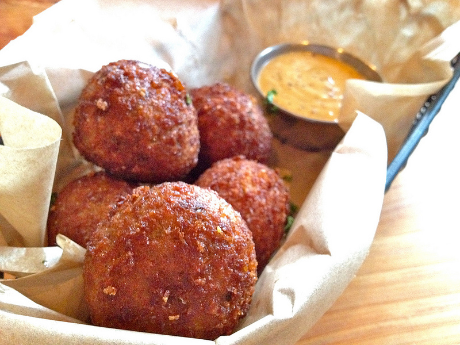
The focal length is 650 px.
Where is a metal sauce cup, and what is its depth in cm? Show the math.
Position in the image: (301, 123)
Edges: (305, 149), (309, 44)
Size in pixels = √((309 - 305)² + (149 - 44)²) = 105 px
Actual size ≈ 4.6 cm
Depth = focal length · actual size / size in pixels = 650 · 4.6 / 105 = 28.5 cm
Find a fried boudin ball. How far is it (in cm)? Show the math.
Position in the image: (171, 264)
Edges: (83, 273), (254, 254)
Size in pixels = √((254 - 83)² + (273 - 254)²) = 172 px
Actual size ≈ 5.1 cm
Depth = focal length · actual size / size in pixels = 650 · 5.1 / 172 = 19.3 cm
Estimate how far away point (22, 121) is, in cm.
20.0
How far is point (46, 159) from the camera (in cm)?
20.2
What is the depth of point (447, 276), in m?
0.237
